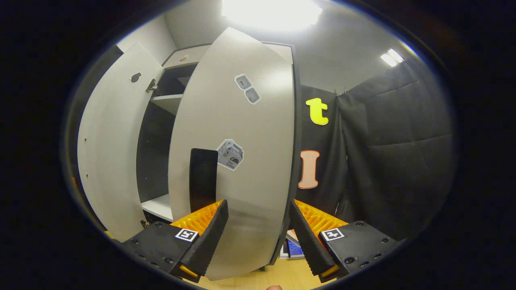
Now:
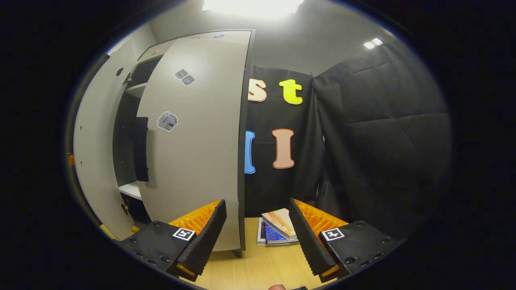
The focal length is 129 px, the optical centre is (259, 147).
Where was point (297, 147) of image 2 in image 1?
[321, 168]
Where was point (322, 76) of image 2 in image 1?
[347, 95]
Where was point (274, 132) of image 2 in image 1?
[301, 153]
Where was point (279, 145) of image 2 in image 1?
[305, 166]
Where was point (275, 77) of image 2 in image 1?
[302, 96]
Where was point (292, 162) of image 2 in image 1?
[315, 183]
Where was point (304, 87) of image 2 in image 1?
[329, 106]
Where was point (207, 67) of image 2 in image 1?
[260, 91]
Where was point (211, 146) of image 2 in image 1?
[267, 181]
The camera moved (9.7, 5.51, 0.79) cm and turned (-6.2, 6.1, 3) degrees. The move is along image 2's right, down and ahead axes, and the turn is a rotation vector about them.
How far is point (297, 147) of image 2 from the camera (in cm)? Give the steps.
Match in image 1: (321, 168)
Lens distortion: too large to triangulate
Depth by eye ≈ 90.8 cm
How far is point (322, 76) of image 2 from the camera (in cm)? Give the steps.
Match in image 1: (347, 95)
Lens distortion: too large to triangulate
Depth by eye ≈ 80.8 cm
